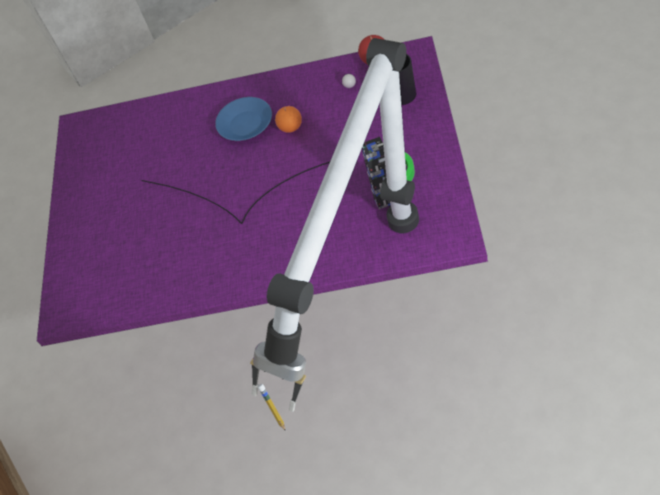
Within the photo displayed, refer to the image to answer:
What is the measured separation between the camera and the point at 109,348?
2843mm

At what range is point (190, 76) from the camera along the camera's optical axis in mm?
3488

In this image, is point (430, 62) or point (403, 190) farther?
point (430, 62)

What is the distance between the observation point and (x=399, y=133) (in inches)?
69.12

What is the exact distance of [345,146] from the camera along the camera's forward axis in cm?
153.0

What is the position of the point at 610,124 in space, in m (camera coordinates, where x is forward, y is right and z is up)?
(2.974, 0.925, 0.404)

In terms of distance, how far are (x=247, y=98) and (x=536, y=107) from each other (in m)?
1.231

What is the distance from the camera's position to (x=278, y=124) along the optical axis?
7.086ft

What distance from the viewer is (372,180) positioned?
1923 millimetres

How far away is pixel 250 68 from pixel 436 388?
5.015ft

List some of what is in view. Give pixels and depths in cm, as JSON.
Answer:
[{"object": "plate", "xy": [243, 119], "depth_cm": 224.0}]

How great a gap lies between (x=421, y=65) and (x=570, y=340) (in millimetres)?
911

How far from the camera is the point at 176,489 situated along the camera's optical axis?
8.306 feet

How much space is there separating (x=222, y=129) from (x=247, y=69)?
4.237 ft

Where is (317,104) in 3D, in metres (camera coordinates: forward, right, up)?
(2.227, -0.032, 0.354)

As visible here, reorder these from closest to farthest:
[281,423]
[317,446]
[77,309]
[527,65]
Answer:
1. [281,423]
2. [77,309]
3. [317,446]
4. [527,65]

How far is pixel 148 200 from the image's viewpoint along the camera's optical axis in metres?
2.152

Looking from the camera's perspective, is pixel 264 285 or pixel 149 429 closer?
pixel 264 285
